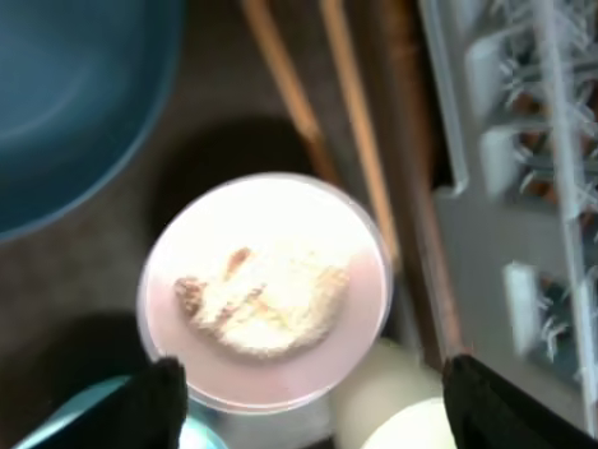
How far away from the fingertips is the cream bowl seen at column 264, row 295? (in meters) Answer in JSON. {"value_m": 0.148}
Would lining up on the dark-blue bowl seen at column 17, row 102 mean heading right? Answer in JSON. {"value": false}
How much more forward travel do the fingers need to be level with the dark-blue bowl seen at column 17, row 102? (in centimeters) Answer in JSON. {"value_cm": 13.2}
